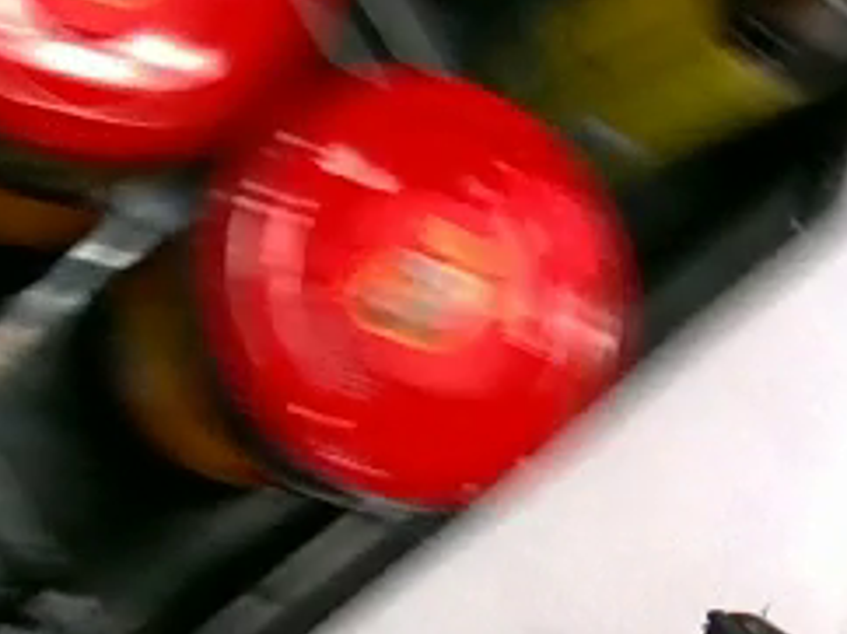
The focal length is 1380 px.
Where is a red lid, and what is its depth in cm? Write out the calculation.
Location: (411, 257)
Edges: (276, 133), (545, 442)
Size in the image = sqrt((545 - 276)^2 + (442 - 133)^2) = 410 px
Physical size: about 6.1 cm
Depth = focal length * physical size / size in the image = 1380 * 6.1 / 410 = 20.5 cm
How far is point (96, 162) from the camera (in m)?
0.19
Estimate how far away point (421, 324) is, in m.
0.20
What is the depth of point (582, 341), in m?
0.21
